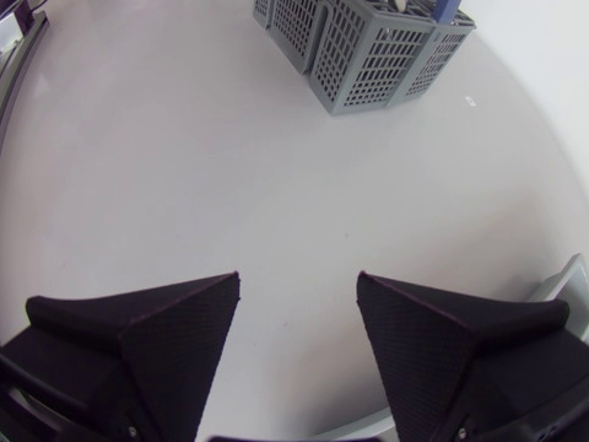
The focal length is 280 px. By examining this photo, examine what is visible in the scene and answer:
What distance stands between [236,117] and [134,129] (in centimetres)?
9.7

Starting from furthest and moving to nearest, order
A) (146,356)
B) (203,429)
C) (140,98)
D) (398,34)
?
(140,98), (398,34), (203,429), (146,356)

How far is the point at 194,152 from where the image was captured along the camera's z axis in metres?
0.217

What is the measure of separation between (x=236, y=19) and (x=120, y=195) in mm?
272

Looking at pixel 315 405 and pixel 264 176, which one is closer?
pixel 315 405

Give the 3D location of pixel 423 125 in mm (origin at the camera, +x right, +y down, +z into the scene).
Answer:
(143, -104, 273)

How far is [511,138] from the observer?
1.016ft

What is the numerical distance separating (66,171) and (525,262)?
48.8 centimetres

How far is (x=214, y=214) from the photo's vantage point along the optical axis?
0.665 ft

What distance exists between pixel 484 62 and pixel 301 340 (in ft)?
1.875

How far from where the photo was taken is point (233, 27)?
0.285m

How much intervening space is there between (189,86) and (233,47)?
0.260 feet

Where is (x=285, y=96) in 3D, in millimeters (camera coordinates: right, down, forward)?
(-9, -121, 253)

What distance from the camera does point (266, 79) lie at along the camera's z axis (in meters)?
0.258

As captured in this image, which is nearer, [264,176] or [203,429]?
[203,429]

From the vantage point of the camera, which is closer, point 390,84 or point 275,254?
point 275,254

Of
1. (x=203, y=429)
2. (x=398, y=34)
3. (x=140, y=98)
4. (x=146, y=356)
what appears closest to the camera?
(x=146, y=356)

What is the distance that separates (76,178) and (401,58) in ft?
0.998

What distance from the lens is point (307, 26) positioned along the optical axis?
0.213m

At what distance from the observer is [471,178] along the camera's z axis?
26.1cm

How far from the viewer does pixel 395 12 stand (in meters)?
0.147

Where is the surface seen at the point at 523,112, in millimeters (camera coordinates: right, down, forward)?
(419, -193, 353)

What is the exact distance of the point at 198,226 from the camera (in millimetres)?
197
